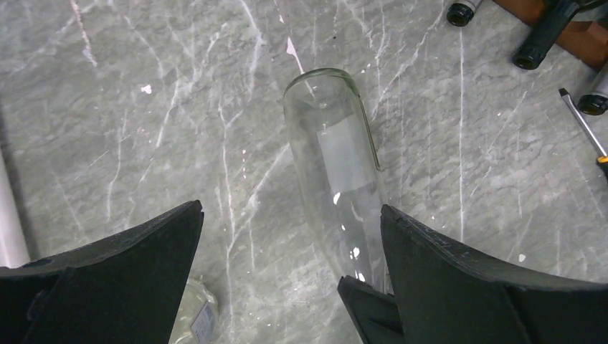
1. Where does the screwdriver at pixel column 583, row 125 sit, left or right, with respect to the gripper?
Right.
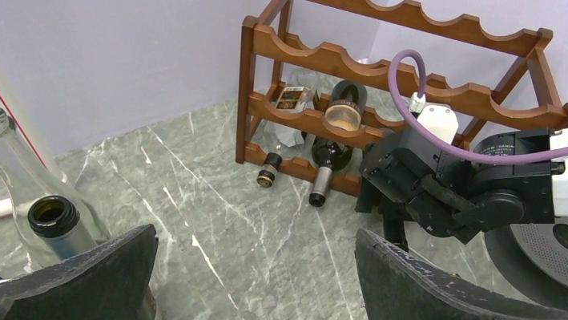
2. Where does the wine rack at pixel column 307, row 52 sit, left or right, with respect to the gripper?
Right.
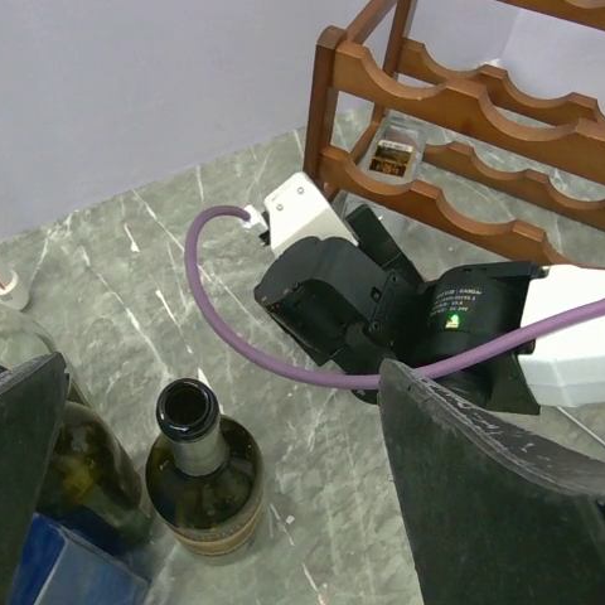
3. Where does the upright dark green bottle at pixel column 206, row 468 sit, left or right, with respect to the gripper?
Left.
